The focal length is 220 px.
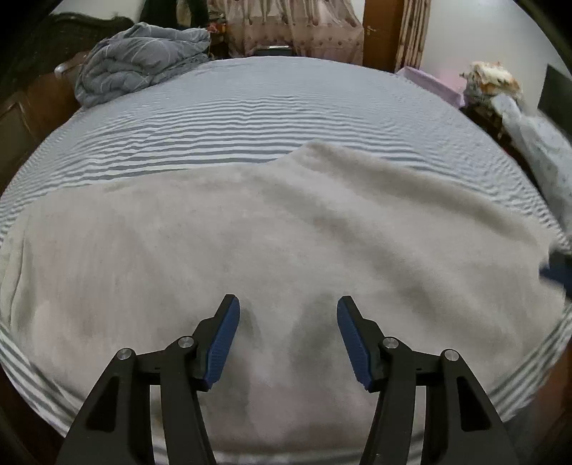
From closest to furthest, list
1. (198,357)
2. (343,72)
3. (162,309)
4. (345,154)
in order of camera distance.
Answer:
1. (198,357)
2. (162,309)
3. (345,154)
4. (343,72)

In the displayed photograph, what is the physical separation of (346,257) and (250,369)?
4.08 inches

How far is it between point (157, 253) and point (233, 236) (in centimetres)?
6.3

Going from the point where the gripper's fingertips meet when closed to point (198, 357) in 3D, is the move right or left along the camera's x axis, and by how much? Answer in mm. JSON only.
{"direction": "left", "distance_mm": 33}

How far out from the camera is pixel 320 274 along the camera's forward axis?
15.3 cm

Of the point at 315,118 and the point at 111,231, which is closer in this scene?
the point at 111,231

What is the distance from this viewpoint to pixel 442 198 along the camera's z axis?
212 millimetres

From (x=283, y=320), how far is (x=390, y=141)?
0.962 feet

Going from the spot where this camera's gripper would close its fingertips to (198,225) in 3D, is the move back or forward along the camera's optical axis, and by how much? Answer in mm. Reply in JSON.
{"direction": "forward", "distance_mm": 40}

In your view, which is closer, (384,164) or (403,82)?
(384,164)

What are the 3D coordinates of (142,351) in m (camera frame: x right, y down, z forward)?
(-0.094, 0.071, 0.109)

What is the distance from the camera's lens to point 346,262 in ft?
0.53

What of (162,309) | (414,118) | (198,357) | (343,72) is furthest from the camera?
(343,72)

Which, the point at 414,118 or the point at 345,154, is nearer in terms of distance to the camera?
the point at 345,154

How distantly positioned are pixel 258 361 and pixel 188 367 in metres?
0.06

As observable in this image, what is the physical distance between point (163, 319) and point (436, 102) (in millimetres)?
1107

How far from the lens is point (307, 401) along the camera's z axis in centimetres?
10.4

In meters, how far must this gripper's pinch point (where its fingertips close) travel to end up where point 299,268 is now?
0.03

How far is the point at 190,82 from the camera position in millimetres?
514

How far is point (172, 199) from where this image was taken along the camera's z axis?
0.18m

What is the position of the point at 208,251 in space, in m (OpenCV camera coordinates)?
(-0.058, 0.007, 0.158)

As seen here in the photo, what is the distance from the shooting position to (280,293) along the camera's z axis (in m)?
0.14

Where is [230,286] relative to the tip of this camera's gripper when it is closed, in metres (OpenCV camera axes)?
(-0.038, -0.005, 0.013)

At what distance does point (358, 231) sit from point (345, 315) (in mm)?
93

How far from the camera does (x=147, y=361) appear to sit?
2.57 inches

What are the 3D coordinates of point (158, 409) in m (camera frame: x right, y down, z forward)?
(-0.075, 0.098, 0.085)

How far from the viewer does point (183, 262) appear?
5.93 inches
